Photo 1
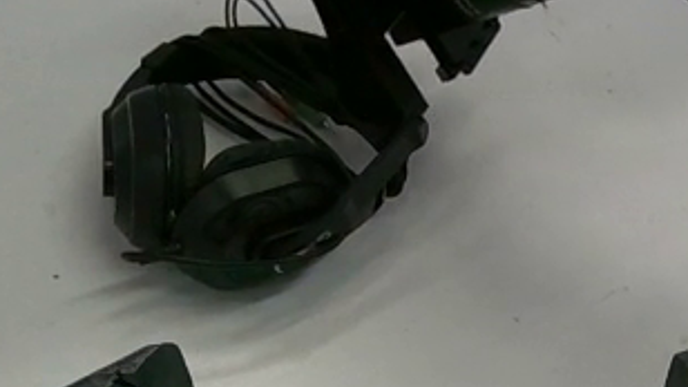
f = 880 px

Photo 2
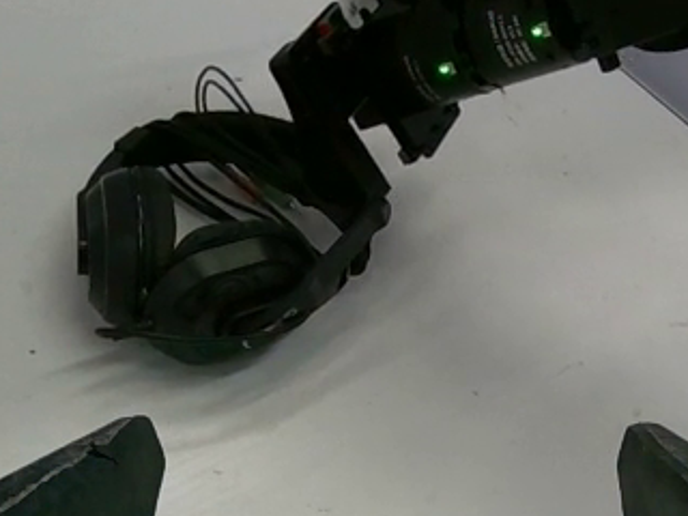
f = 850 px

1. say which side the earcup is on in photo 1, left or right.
Left
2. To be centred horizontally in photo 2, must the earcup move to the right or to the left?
Right
